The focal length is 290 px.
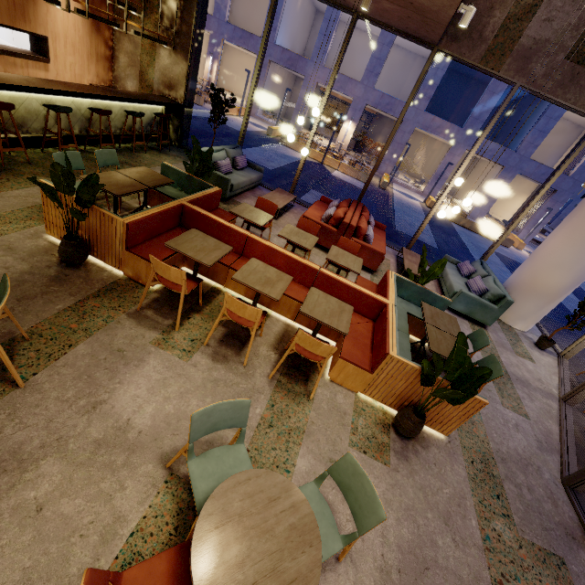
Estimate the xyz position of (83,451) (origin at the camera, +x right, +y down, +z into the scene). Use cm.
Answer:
(-166, 126, 233)

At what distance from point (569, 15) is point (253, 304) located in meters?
8.55

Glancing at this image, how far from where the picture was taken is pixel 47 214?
12.7 ft

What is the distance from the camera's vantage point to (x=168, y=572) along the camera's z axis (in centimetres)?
165

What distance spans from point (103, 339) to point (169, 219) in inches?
79.1

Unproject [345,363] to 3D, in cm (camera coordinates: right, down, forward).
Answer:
(66, 89, 367)

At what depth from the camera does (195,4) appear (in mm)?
7500

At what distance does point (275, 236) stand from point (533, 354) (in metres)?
6.51

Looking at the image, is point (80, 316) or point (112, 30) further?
point (112, 30)

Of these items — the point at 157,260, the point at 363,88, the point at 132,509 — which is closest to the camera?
the point at 132,509

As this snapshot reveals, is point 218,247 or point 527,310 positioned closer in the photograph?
point 218,247

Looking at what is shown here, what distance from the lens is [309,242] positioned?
5176 mm

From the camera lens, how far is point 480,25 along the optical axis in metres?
6.27

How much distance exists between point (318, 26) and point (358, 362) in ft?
111

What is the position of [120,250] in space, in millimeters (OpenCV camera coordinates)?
(-2257, -545, 3832)

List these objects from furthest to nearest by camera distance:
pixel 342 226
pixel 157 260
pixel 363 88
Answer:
pixel 363 88 → pixel 342 226 → pixel 157 260

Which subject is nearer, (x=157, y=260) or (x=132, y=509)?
(x=132, y=509)

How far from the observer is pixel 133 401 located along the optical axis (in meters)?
2.76

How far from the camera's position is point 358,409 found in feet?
12.0

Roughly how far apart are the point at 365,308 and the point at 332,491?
8.15 ft

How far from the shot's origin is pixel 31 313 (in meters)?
3.09

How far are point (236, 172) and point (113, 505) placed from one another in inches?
295

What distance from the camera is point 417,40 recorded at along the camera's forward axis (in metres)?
6.67
